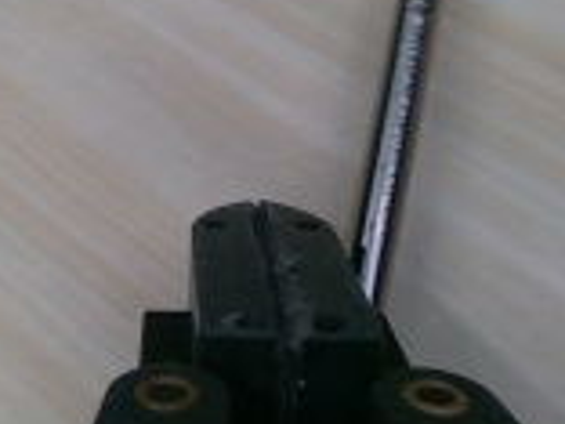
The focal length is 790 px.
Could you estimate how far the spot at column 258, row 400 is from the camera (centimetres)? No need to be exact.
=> 8 cm or so.
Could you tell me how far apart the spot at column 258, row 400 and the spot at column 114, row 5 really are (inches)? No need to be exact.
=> About 3 in, straight-line.
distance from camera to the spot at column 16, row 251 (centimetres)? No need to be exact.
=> Estimated at 12 cm.
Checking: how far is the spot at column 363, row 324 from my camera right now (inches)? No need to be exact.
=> Estimated at 3 in.
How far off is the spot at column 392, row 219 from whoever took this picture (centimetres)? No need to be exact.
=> It's about 12 cm away.
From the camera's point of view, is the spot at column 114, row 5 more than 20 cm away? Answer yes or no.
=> No
